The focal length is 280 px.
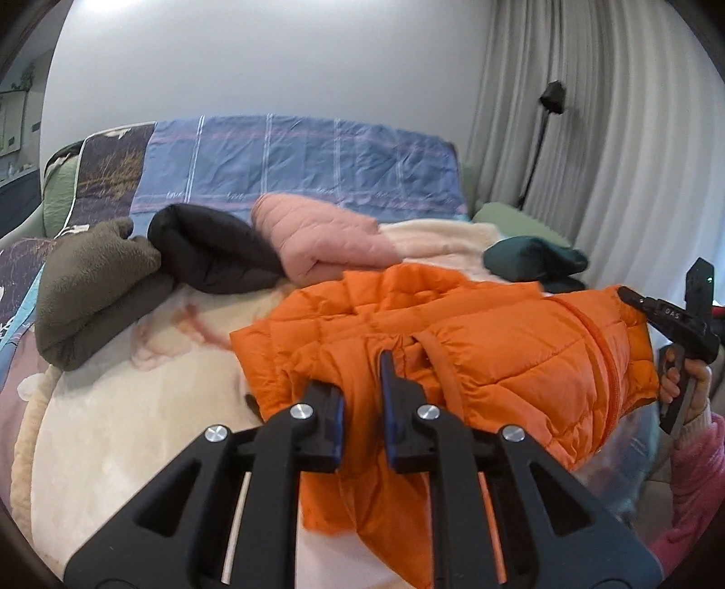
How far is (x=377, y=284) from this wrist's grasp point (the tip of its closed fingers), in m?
0.253

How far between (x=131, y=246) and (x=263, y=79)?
1.156 m

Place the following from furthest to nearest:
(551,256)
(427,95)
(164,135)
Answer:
(427,95) > (164,135) > (551,256)

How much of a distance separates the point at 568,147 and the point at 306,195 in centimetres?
123.5

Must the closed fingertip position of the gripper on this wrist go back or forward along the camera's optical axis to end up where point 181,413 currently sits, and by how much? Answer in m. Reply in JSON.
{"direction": "forward", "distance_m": 0.087}

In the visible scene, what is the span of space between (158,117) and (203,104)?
0.223 m

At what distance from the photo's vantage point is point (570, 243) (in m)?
1.048

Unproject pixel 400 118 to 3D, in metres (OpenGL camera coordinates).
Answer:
(0.198, 0.913, -1.294)

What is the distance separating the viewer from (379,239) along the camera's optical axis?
487 mm

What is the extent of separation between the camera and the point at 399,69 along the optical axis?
45.34 inches

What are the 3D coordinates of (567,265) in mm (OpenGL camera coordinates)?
(516, 57, -565)

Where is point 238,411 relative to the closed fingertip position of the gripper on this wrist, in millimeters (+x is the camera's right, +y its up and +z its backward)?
(-126, -89, -110)

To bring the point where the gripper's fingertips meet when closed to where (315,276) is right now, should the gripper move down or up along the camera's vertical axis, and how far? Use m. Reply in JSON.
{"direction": "up", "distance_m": 0.053}

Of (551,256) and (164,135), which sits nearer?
(551,256)

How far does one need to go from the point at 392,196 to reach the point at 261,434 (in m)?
1.224

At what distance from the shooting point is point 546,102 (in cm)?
81.9

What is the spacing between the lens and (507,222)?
47.22 inches

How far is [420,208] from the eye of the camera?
4.027ft

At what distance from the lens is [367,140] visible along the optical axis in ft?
3.820

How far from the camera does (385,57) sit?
1092 millimetres

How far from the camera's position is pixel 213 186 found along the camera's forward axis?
90.4 cm

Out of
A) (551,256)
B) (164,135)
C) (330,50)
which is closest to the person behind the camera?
(551,256)

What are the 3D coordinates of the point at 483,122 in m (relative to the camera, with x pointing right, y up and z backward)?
(0.756, 1.050, -1.413)

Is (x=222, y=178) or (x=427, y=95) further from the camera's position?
(x=427, y=95)

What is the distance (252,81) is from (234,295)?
1.140 meters

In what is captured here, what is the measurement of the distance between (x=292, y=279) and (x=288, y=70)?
1.175m
